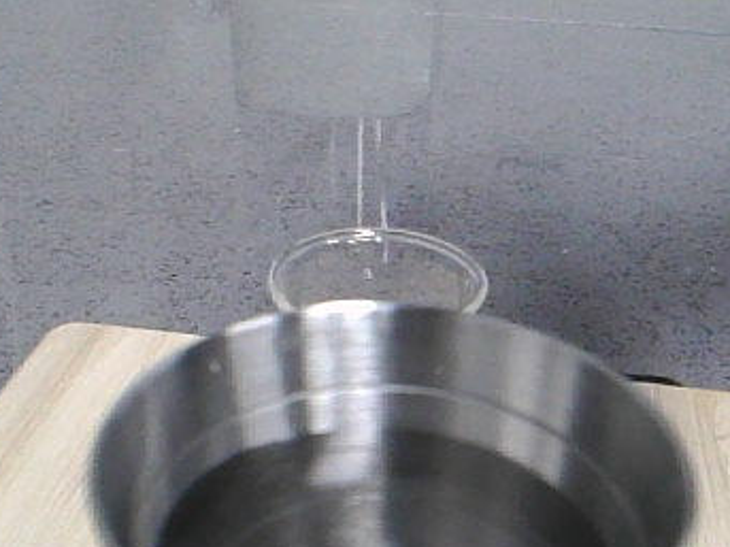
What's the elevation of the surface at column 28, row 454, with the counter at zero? The surface at column 28, row 454 is 20 mm above the counter.
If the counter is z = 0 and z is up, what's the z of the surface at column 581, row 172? Measured up from the counter, the surface at column 581, row 172 is at 0 mm.
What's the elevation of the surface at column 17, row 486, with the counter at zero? Relative to the counter, the height of the surface at column 17, row 486 is 20 mm.
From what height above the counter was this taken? The camera is 195 mm above the counter.
